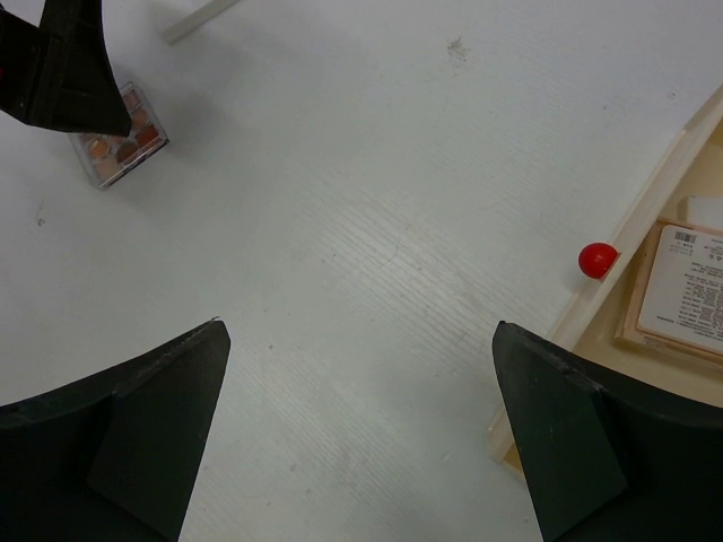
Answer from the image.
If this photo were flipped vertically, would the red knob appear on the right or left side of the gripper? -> Right
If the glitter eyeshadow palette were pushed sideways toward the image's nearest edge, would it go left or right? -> Left
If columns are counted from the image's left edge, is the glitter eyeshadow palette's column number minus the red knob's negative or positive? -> Negative
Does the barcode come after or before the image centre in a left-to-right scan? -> After
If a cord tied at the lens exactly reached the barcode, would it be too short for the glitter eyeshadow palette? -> Yes
